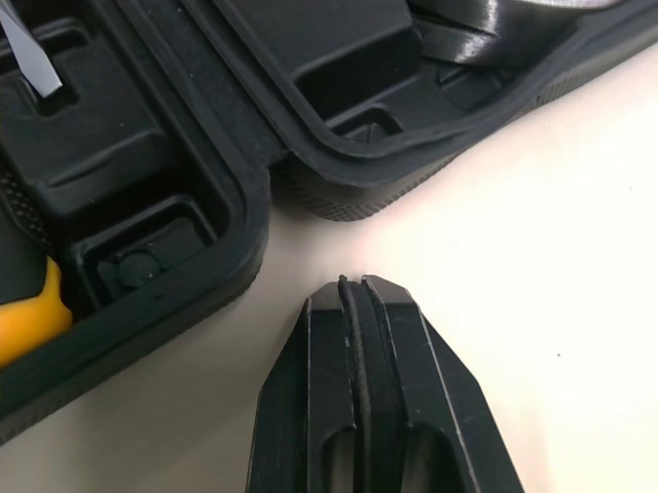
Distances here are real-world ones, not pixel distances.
The estimated distance from the point at (x=250, y=129) to the point at (x=157, y=178) is 2 cm.
By my estimate, the point at (x=157, y=178) is 8 cm from the camera.
Measured in 3D, the distance from the point at (x=379, y=339) to the point at (x=515, y=433) is 5 cm.
When the point at (x=260, y=349) and the point at (x=379, y=339) are compared by camera distance, the farther is the point at (x=260, y=349).
